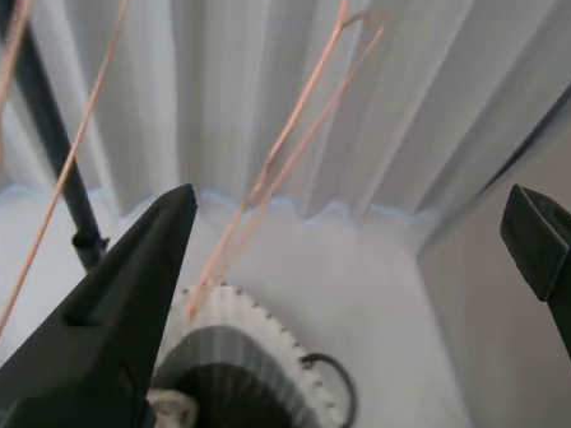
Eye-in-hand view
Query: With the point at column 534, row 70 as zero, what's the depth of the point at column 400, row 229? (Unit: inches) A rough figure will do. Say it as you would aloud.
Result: Nineteen inches
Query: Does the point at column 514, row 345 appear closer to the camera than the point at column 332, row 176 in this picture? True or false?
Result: True
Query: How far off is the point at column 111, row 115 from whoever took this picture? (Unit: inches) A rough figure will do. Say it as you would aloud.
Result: Forty-one inches
